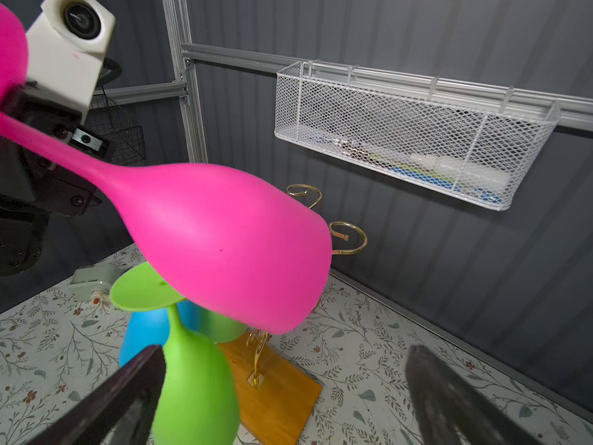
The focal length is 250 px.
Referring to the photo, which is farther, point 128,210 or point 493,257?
point 493,257

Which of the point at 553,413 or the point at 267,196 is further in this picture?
the point at 553,413

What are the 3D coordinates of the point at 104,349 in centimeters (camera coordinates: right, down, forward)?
(-39.3, 24.1, 49.6)

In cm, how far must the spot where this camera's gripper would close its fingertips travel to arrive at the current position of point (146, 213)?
8.1

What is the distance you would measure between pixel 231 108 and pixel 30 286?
2.224 feet

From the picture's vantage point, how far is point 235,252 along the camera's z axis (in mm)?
109

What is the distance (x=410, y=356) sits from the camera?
97mm

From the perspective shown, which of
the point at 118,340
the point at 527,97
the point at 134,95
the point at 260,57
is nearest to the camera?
the point at 527,97

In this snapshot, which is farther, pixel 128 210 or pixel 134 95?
pixel 134 95

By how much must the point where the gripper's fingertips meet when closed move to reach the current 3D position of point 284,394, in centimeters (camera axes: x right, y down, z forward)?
(-1.8, 23.6, 35.0)

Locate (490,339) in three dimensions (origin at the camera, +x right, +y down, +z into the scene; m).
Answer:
(0.416, 0.235, 0.558)

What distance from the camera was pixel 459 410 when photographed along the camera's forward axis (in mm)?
70

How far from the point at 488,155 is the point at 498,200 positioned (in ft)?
0.187

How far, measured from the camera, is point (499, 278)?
0.495 meters

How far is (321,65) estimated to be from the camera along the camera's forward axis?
484mm

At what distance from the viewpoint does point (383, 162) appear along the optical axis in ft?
1.371

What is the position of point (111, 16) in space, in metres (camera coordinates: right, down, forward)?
(-0.132, -0.137, 0.168)

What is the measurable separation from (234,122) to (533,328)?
32.28 inches

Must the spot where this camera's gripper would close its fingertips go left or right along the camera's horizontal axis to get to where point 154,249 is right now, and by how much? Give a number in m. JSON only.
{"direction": "left", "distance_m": 0.061}

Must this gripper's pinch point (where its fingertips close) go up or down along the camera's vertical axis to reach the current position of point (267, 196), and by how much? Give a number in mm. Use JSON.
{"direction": "up", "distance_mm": 61}

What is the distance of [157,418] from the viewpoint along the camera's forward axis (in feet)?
0.672

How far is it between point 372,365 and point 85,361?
567 millimetres

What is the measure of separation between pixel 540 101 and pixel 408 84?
0.173 meters

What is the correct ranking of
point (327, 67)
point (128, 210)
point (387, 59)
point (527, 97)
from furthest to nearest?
point (327, 67) → point (387, 59) → point (527, 97) → point (128, 210)

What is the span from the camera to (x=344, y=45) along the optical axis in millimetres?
467

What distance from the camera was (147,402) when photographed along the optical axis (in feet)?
0.273

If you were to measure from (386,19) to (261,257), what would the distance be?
18.73 inches
